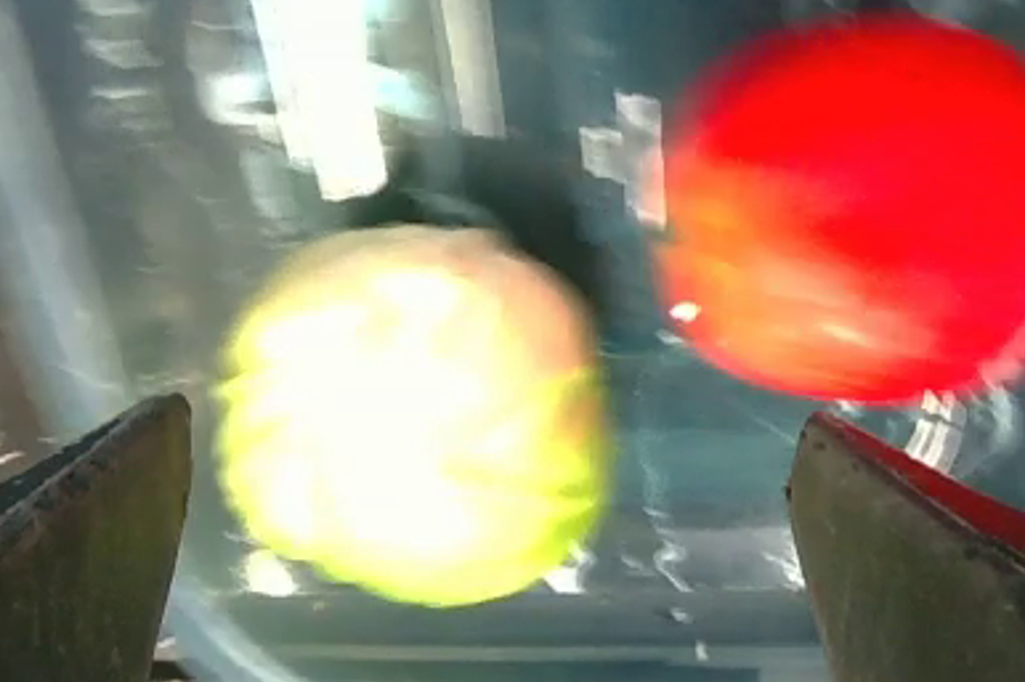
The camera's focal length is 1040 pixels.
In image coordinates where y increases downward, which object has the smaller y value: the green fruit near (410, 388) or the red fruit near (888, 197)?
the red fruit
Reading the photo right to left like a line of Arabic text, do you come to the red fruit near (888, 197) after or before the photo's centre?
before
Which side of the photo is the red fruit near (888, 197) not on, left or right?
left
